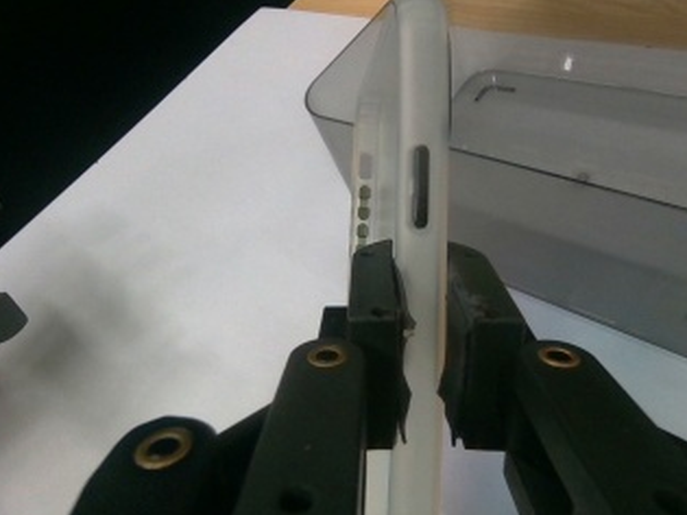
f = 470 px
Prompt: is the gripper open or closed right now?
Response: closed around a thin white object

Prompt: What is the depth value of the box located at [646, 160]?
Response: Around 262 mm

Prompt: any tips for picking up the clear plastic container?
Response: grip it gently by a side wall so the thin plastic doesn't crack.

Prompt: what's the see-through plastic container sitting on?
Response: a white surface

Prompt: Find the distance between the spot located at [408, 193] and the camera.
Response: Around 87 mm

